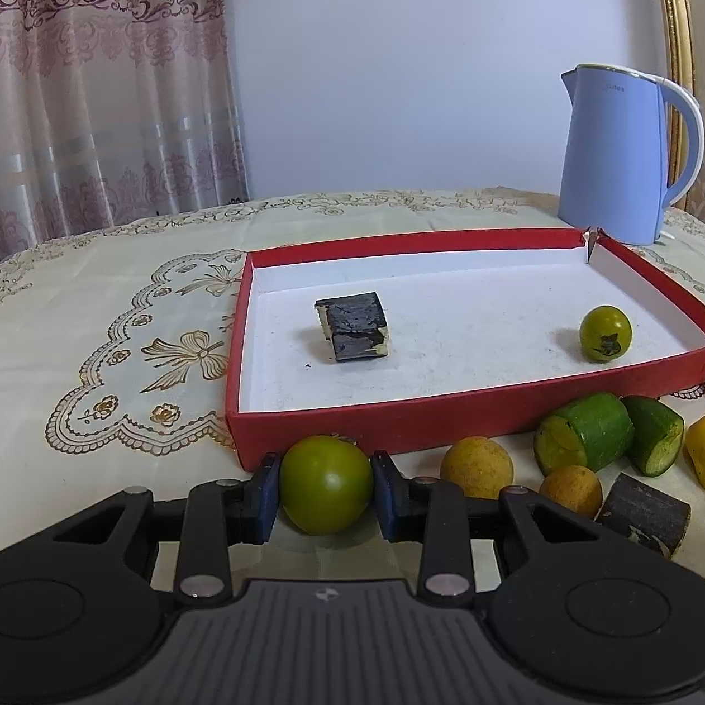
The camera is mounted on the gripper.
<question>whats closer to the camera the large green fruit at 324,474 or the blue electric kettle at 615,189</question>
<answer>The large green fruit.</answer>
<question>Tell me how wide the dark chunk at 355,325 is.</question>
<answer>3.2 cm.</answer>
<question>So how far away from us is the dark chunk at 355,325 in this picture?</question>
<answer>21.2 cm.</answer>
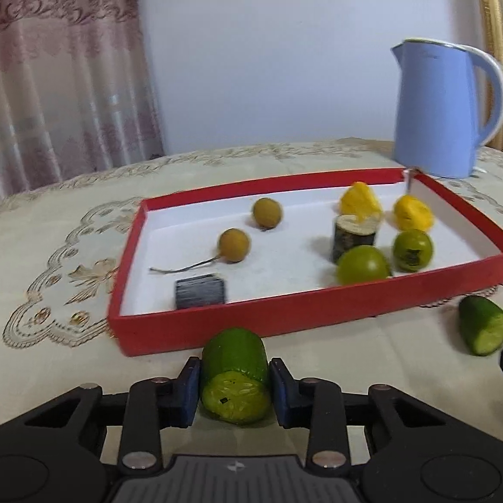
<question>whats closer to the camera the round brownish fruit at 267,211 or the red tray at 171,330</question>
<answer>The red tray.</answer>
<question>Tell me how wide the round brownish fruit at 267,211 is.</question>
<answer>2.8 cm.</answer>
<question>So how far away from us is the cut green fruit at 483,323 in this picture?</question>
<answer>14.8 cm.</answer>
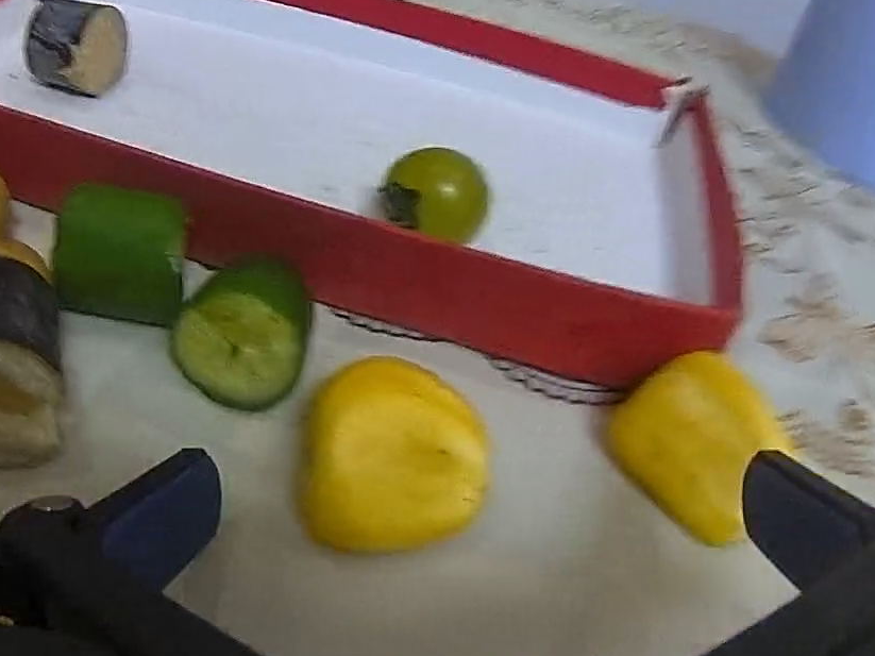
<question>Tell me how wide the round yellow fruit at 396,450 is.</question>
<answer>3.9 cm.</answer>
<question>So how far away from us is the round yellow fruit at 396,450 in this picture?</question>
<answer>15.6 cm.</answer>
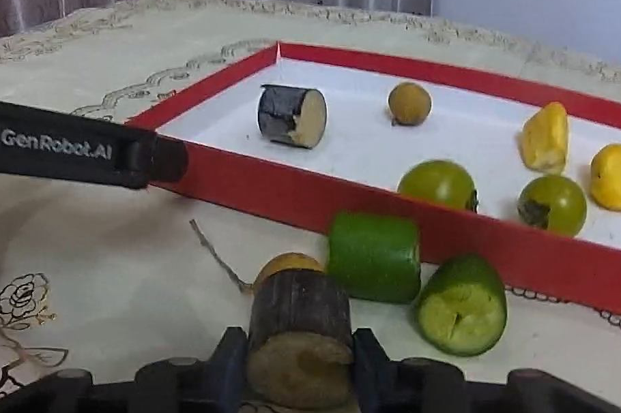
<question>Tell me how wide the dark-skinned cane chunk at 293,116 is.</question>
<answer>4.1 cm.</answer>
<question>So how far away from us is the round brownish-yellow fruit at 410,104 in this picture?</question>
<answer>31.7 cm.</answer>
